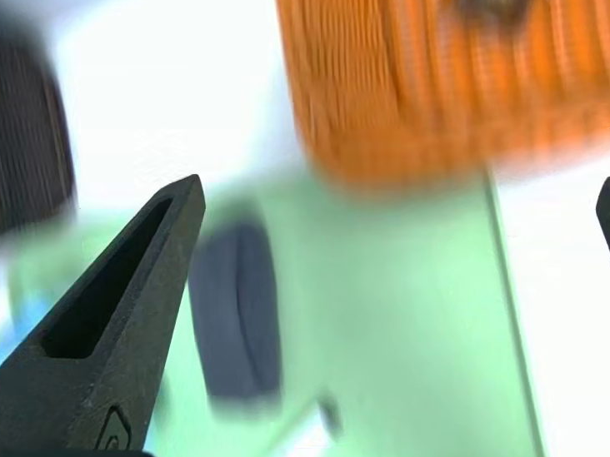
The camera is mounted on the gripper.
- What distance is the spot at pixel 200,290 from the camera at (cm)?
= 34.1
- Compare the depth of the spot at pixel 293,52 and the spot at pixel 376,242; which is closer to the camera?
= spot at pixel 293,52
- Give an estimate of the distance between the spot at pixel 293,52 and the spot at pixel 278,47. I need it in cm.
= 11.2
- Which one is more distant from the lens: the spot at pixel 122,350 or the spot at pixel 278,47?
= spot at pixel 278,47
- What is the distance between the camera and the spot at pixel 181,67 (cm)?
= 41.7
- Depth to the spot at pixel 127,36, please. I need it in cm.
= 43.9
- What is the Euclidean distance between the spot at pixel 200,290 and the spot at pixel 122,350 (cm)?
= 26.6
